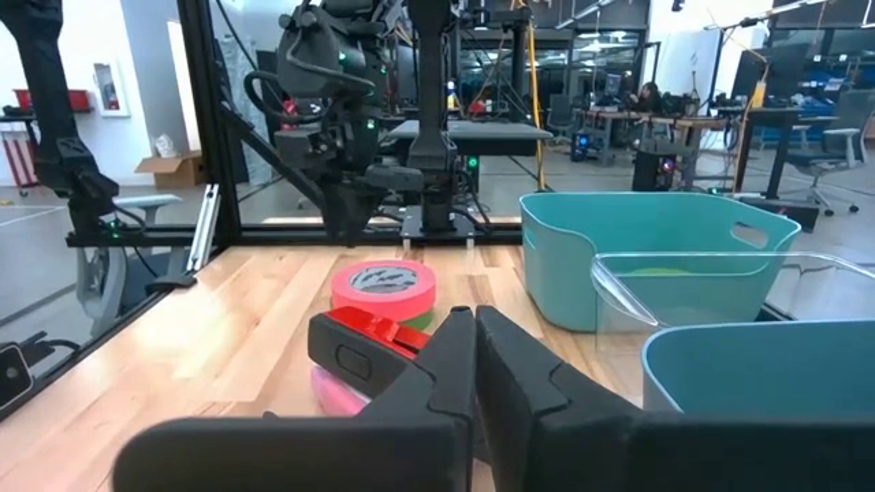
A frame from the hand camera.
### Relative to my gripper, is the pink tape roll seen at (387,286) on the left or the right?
left

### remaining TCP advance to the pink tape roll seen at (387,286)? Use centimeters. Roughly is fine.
35 centimeters

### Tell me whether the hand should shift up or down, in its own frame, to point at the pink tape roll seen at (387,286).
down

